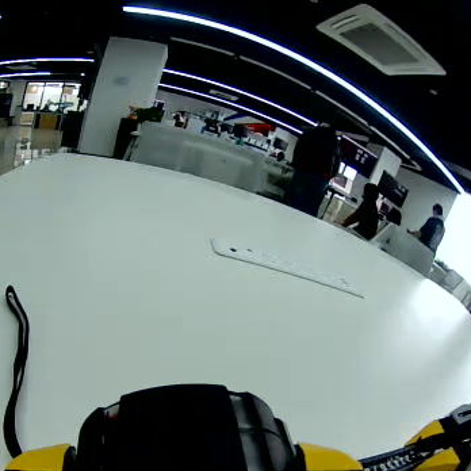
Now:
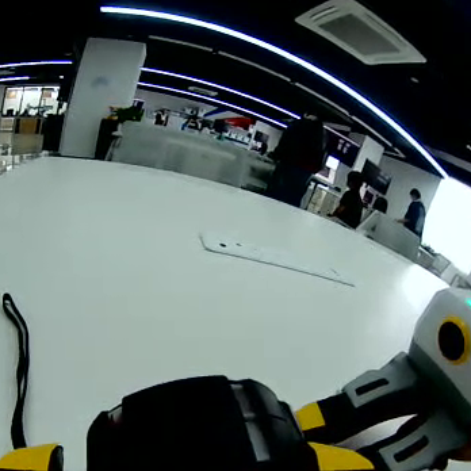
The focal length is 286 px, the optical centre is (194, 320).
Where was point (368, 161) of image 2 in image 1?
[386, 173]
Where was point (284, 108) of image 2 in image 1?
[304, 116]
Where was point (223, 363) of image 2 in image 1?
[226, 371]
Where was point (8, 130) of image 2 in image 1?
[28, 125]
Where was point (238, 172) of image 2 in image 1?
[256, 178]
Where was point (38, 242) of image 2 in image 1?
[48, 237]
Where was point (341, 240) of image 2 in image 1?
[355, 251]
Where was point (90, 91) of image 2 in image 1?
[110, 90]
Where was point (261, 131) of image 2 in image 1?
[281, 138]
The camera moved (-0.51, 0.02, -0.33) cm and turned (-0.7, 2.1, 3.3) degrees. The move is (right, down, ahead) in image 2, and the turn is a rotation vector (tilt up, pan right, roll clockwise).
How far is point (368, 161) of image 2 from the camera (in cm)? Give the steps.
Match in image 1: (386, 173)
Lens distortion: too large to triangulate
Estimated depth ≈ 296.9 cm
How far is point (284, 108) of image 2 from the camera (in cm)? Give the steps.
Match in image 1: (304, 116)
Lens distortion: too large to triangulate
Estimated depth ≈ 477.0 cm
